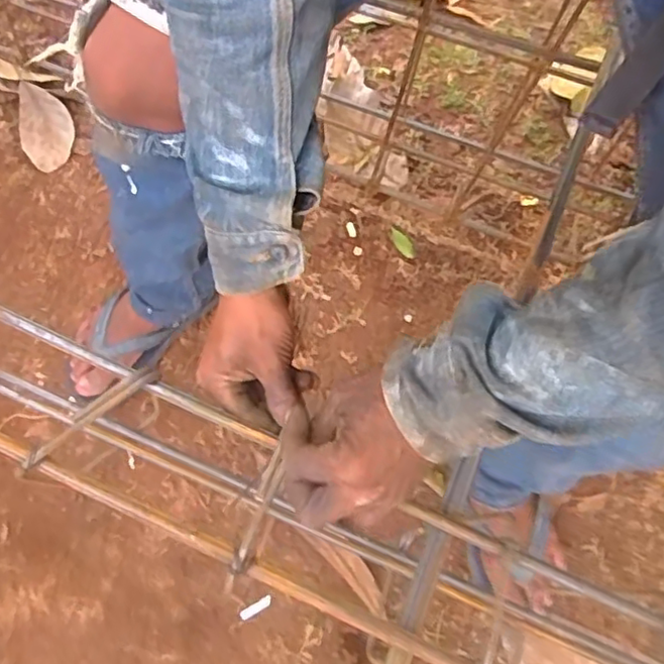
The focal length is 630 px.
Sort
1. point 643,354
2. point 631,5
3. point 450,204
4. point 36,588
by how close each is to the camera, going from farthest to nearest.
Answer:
point 450,204 > point 36,588 > point 631,5 > point 643,354

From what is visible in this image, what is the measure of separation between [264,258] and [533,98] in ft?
2.554

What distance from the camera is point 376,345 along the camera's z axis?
0.857 metres

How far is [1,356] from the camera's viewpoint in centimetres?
76.7

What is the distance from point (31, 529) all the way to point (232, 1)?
63.9cm

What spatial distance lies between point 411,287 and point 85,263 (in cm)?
44.8

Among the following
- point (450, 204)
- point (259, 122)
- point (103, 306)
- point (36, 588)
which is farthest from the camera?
point (450, 204)

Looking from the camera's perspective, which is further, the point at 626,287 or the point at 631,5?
the point at 631,5

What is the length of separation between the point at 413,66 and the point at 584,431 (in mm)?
829

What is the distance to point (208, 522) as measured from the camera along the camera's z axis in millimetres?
739

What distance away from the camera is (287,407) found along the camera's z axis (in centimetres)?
45.2

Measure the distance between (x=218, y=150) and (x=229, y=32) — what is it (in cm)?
7.2

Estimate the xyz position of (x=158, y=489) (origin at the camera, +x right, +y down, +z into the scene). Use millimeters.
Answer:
(-208, 183, 747)

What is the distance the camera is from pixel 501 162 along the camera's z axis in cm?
98.9

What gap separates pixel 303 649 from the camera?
2.357ft

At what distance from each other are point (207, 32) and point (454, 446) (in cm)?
27.3

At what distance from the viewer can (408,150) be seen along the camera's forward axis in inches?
38.20

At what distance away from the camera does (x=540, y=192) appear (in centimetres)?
98.3

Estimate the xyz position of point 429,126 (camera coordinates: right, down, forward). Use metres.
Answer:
(0.147, -0.325, 0.994)

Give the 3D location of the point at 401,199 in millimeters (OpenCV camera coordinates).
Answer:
(95, -197, 930)

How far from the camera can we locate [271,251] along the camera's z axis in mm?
411

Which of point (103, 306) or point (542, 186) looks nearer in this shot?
point (103, 306)
